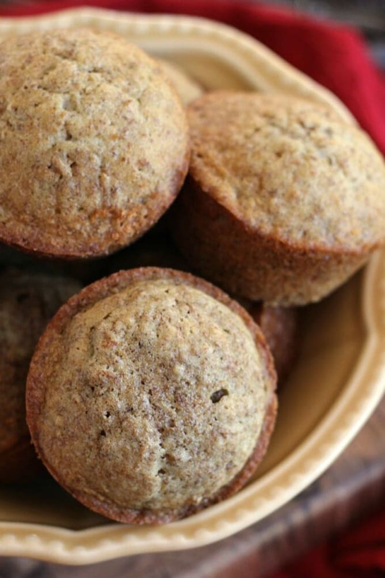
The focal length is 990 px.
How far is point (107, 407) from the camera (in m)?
0.266
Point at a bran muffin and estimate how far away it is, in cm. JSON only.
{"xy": [151, 396], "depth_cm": 26.6}
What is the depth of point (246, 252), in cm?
30.6
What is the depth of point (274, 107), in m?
0.322
